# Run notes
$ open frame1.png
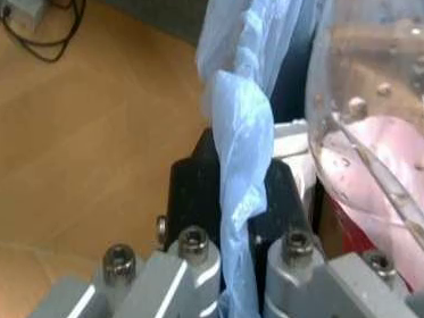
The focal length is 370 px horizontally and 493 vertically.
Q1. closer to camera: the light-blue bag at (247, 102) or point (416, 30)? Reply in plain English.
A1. The light-blue bag at (247, 102) is closest.

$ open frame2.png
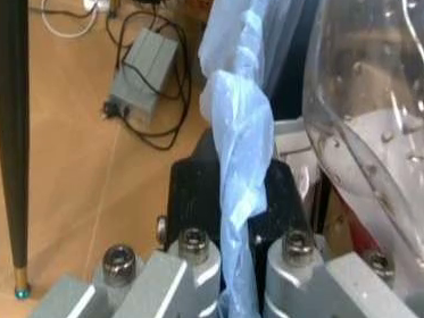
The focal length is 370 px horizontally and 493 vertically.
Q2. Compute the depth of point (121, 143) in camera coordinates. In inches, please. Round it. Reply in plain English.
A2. 41 in or so.

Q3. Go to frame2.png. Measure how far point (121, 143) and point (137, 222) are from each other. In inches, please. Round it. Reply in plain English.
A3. Looks like 8 in.

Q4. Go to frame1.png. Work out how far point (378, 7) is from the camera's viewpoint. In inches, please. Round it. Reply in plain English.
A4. 5 in, roughly.

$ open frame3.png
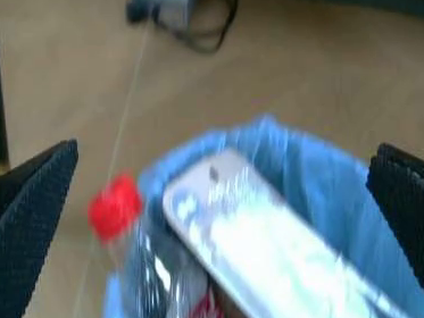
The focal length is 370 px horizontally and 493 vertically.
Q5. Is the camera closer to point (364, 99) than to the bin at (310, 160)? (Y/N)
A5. N.

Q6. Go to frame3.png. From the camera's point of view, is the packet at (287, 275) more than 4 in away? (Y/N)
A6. Y.

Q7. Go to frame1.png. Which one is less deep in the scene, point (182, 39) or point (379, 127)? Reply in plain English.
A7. That would be point (379, 127).

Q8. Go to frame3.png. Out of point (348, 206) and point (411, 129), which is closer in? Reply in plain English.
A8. Point (348, 206) is closest.

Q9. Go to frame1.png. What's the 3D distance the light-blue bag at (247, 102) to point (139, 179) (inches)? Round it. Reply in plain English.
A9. That's roughly 35 in.

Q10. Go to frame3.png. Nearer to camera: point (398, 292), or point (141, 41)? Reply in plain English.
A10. I'd say point (398, 292).

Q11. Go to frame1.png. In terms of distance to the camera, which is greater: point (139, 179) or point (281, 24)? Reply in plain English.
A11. I'd go with point (139, 179).

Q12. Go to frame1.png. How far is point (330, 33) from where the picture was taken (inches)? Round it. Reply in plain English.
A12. It's about 6 in away.

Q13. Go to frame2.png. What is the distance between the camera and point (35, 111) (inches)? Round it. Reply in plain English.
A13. I'd estimate 41 in.

